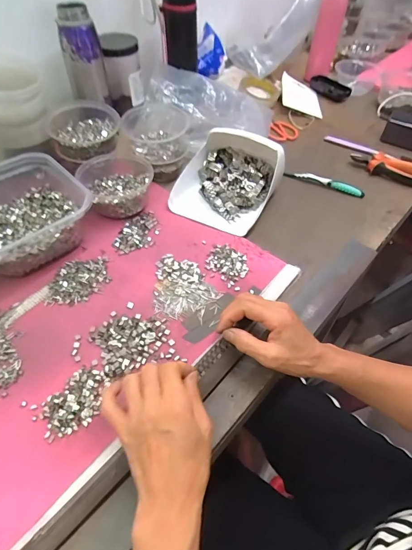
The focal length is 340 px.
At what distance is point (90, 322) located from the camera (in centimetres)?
42.7

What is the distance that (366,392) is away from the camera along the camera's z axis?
36.3 cm

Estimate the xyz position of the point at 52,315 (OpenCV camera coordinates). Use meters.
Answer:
(-0.193, 0.051, 0.435)

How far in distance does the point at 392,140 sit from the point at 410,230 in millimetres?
717

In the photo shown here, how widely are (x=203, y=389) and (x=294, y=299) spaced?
180mm

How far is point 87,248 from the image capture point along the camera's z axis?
1.674 ft

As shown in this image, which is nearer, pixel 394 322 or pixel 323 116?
pixel 323 116

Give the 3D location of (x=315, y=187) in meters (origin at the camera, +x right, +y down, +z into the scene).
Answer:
(0.206, -0.163, 0.623)

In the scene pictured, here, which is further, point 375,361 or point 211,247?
point 211,247

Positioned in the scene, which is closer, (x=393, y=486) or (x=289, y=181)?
(x=393, y=486)

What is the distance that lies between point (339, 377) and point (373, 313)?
739 mm

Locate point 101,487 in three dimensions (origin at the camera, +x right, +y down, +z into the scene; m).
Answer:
(-0.096, 0.196, 0.312)

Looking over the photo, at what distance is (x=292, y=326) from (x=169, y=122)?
467mm

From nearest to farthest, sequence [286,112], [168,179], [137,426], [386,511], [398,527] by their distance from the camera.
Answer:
[137,426]
[398,527]
[386,511]
[168,179]
[286,112]

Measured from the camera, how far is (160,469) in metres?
0.267

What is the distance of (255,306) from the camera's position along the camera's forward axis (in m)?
0.365

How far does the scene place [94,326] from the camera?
42.2cm

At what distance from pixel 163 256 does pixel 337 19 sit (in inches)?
34.01

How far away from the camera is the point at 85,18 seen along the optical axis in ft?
1.853

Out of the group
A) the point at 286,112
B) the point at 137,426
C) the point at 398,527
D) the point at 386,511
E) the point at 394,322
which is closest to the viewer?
the point at 137,426

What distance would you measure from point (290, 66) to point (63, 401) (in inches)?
42.76

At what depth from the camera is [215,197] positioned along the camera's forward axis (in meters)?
0.566

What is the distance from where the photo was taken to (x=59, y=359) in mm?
397
